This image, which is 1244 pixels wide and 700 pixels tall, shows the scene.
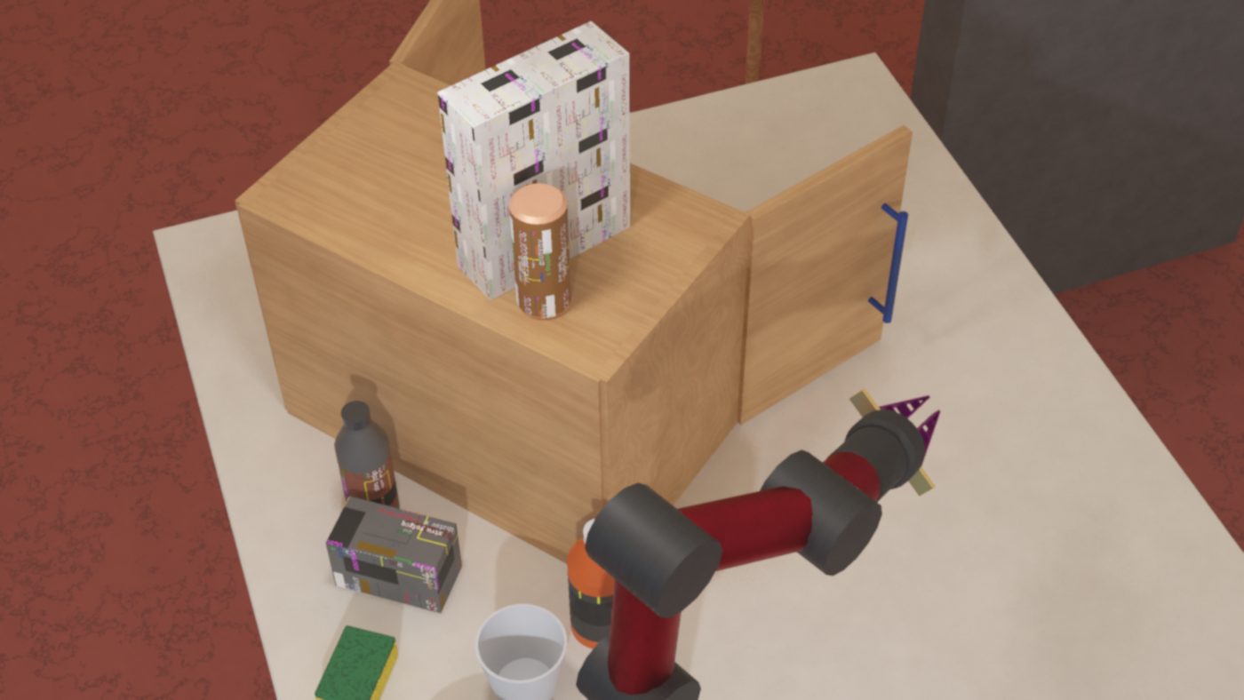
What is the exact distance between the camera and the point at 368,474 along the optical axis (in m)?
1.836

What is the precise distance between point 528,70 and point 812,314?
1.735ft

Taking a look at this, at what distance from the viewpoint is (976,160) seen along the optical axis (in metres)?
2.858

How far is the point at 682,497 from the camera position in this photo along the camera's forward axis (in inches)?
76.20

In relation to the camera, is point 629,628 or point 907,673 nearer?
point 629,628

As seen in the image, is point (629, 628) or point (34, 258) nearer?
point (629, 628)

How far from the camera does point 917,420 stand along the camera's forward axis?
2.006m

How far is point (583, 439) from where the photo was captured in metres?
1.691

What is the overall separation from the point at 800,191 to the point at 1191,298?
1675 mm

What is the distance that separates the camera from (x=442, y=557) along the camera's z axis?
1793mm

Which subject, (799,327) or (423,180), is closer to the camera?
(423,180)

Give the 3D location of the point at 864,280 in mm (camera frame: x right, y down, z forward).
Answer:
(276, -79, 1972)

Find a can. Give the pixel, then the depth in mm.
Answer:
(540, 250), 1590 mm

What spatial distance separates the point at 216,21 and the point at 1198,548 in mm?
2600

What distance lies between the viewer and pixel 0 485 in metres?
2.942

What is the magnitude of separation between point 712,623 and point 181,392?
60.74 inches

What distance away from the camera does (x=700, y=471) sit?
1960 millimetres

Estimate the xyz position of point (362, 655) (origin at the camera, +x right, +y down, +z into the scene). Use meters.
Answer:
(-0.264, 0.311, 1.764)

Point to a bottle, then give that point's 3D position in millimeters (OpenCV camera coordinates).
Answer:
(365, 457), at (-269, 113, 1819)
